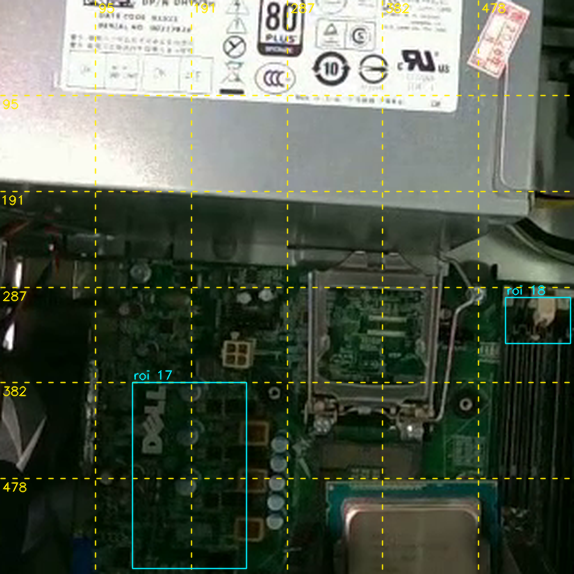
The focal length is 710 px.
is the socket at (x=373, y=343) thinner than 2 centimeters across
No.
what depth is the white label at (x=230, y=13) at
13.8 centimeters.
